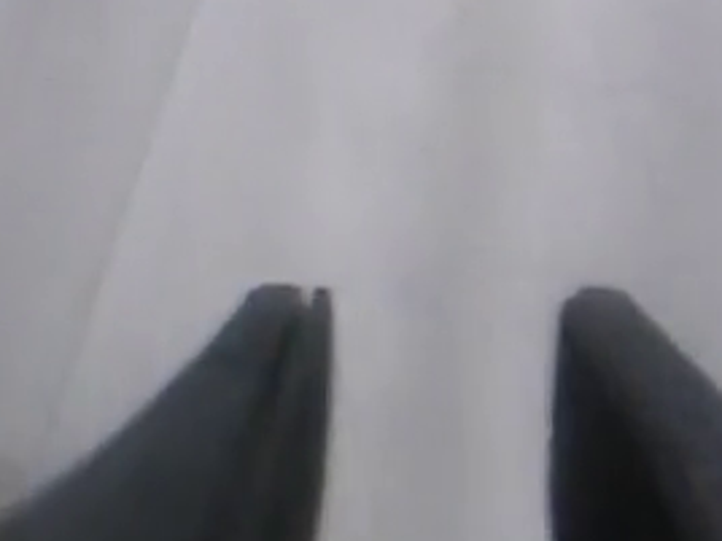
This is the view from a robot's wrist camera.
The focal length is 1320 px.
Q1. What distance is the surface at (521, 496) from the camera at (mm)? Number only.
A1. 685

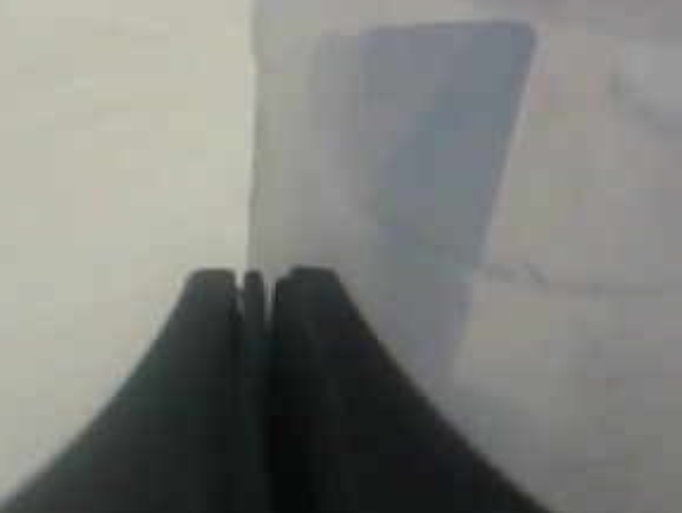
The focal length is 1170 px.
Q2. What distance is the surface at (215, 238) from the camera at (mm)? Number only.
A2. 309

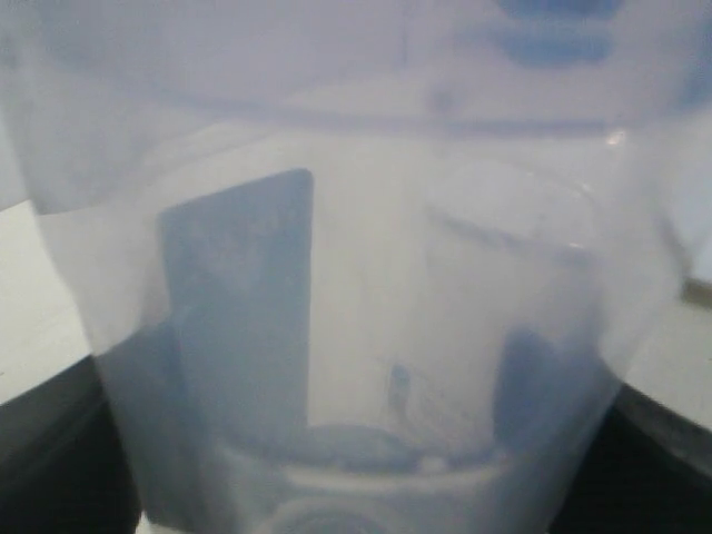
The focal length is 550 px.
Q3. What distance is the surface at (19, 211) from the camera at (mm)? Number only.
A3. 363

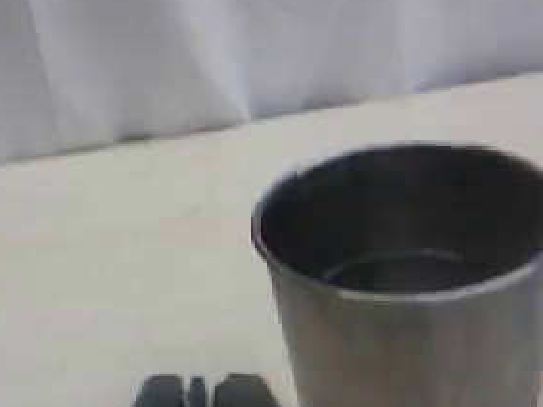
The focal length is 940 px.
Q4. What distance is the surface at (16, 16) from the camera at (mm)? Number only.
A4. 635

